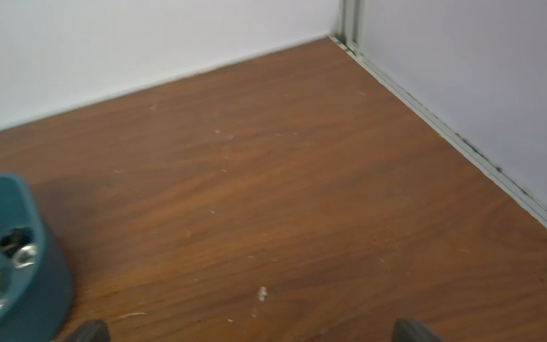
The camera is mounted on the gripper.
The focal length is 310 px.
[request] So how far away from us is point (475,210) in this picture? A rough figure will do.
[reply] 11 inches
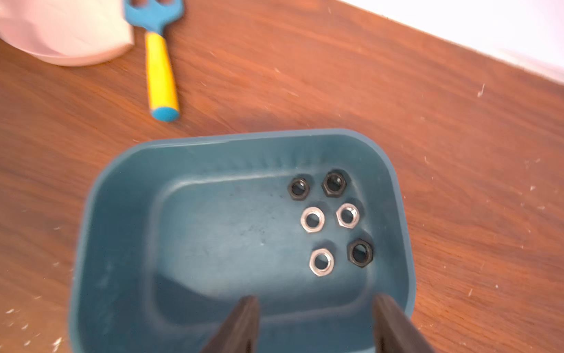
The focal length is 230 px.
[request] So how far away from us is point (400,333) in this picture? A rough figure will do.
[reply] 3 inches
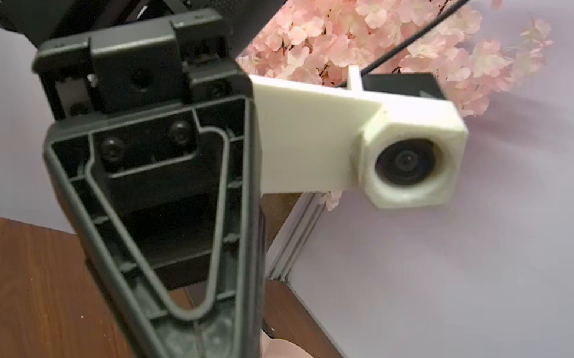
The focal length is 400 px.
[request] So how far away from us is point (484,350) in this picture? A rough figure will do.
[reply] 25 inches
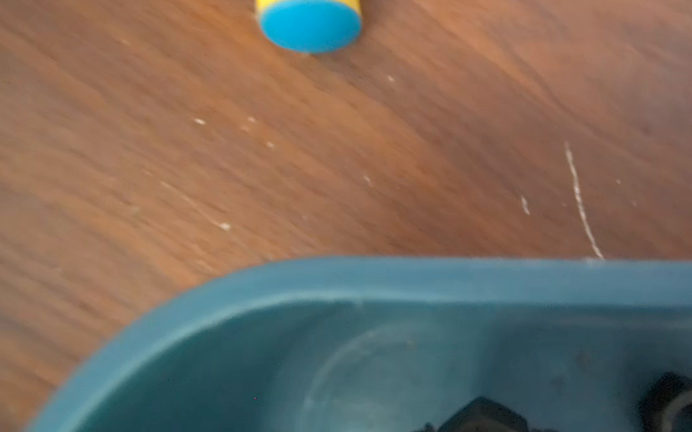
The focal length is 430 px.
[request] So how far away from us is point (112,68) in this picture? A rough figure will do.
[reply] 6 inches
